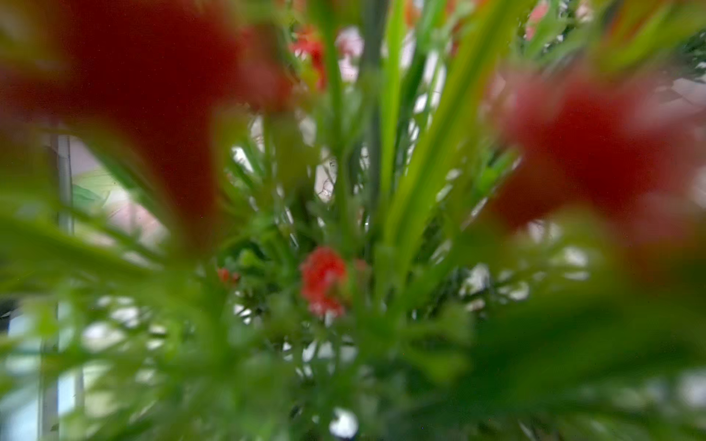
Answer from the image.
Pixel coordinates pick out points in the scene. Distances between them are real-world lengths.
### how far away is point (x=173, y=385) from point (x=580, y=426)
12.1 centimetres.

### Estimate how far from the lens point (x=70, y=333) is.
9.3 centimetres.

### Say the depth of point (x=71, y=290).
8.2 centimetres.

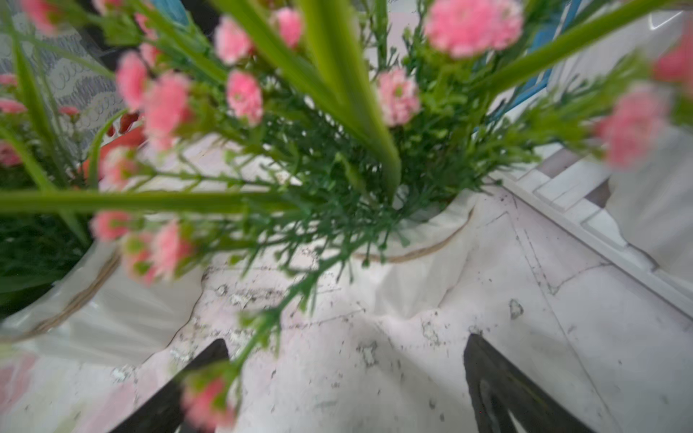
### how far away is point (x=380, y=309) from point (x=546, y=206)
12.4 centimetres.

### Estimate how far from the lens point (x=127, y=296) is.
14.5 centimetres.

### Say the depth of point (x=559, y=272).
14.5 centimetres.

